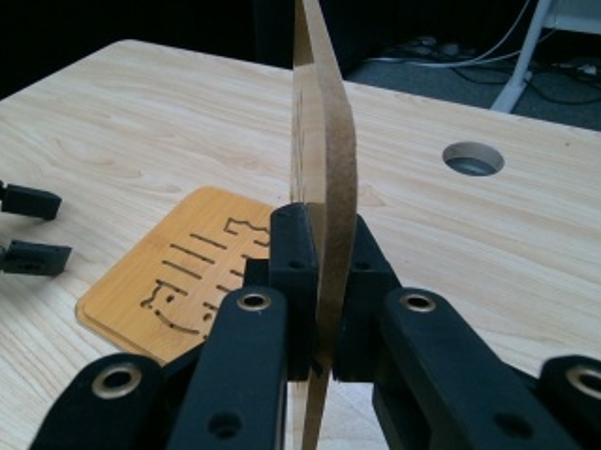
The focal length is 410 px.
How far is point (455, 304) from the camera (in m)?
0.254
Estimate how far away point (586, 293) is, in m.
0.251
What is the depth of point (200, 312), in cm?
25.8
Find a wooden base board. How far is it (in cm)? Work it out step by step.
Pixel: (149, 306)
Edges: (115, 344), (262, 204)
Apparent size = sqrt((262 - 115)^2 + (344 - 204)^2) = 203 px
Physical size ≈ 14.4 cm
Distance = focal length * physical size / apparent size = 410 * 14.4 / 203 = 29.1 cm
